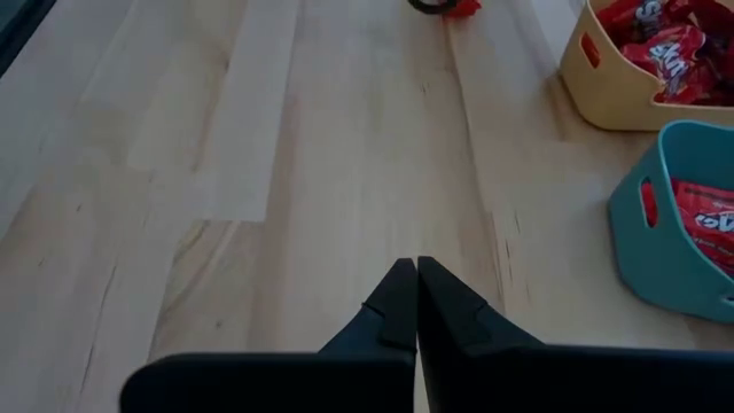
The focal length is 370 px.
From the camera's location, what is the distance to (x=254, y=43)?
1.004 ft

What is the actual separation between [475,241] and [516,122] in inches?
4.51

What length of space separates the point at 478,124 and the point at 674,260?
0.492 feet

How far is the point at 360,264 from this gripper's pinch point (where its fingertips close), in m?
0.109

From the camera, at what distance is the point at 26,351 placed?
0.580ft

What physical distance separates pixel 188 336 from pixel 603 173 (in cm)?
28.7

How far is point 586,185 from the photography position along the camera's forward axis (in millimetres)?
262

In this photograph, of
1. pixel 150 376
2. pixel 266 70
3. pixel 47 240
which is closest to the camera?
pixel 150 376

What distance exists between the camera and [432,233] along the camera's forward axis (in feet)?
0.757

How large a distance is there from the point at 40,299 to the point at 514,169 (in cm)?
29.0

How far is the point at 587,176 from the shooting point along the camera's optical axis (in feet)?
0.874

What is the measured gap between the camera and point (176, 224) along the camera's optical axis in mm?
218

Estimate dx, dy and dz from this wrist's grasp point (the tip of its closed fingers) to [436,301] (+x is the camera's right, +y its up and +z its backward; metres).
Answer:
(0.003, 0.000, 0.033)

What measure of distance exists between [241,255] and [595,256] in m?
0.215

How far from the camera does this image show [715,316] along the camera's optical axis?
0.200m

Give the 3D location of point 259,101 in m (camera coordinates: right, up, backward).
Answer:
(-0.081, 0.078, -0.273)

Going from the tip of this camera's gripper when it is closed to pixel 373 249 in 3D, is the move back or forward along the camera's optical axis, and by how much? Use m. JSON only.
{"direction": "forward", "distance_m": 0.112}

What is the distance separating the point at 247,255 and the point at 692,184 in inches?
11.16

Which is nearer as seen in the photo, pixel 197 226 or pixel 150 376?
pixel 150 376

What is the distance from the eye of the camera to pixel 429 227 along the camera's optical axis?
23.3 centimetres

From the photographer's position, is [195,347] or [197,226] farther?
[197,226]

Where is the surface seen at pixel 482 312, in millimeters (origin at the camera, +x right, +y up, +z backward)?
(21, -20, -71)

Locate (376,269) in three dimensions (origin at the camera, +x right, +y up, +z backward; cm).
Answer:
(0.4, -3.5, -21.5)

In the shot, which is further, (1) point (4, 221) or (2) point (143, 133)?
(2) point (143, 133)

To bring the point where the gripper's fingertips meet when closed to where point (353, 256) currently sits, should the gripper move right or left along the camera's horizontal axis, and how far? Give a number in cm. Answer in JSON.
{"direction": "left", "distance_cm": 2.0}

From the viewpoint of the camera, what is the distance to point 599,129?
0.292 m

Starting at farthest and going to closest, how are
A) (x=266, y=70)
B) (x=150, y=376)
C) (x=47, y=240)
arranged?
(x=266, y=70) → (x=47, y=240) → (x=150, y=376)
